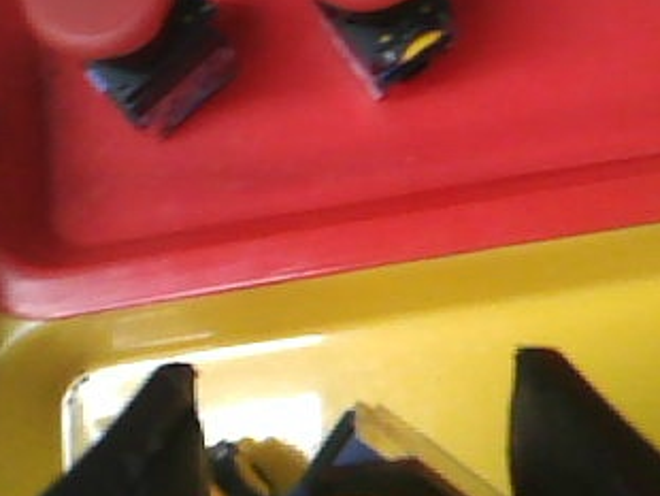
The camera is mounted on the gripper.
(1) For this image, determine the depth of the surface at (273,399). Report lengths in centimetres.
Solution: ~30.9cm.
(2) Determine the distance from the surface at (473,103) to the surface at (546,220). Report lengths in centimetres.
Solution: ~5.3cm.
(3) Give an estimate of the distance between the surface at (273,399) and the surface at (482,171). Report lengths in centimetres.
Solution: ~9.1cm.
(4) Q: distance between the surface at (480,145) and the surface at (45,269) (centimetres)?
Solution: ~13.0cm.
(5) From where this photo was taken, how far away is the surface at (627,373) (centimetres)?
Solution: ~30.3cm.
